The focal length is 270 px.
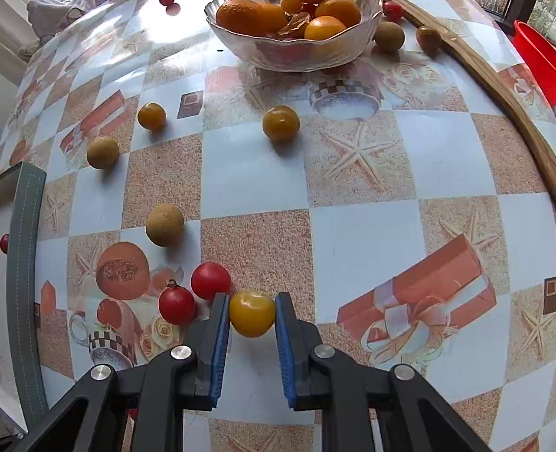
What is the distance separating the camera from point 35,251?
0.182 m

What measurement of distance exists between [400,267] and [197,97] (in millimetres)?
183

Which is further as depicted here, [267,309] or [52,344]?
[52,344]

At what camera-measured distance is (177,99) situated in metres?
0.186

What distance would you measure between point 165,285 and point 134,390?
0.099 meters

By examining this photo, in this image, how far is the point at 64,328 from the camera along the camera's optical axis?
0.159 m

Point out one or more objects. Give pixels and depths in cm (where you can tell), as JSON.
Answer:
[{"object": "wooden strip", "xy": [539, 146]}, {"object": "red bucket", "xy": [544, 60]}, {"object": "tray wall", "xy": [24, 285], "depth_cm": 16.1}]

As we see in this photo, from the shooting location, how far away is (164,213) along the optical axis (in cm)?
14.2

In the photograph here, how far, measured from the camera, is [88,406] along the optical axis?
0.044 meters

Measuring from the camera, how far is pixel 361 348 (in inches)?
5.08

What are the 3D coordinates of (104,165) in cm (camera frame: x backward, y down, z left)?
(-17.3, -4.9, 13.4)

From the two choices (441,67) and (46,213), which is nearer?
(441,67)

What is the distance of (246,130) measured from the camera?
0.168m

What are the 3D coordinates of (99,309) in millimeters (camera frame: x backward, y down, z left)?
(-158, 61, 130)

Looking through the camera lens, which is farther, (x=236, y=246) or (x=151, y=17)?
(x=151, y=17)

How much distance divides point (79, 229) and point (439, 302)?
264mm

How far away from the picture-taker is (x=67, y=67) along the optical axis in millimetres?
250

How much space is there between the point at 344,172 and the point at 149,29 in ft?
0.927
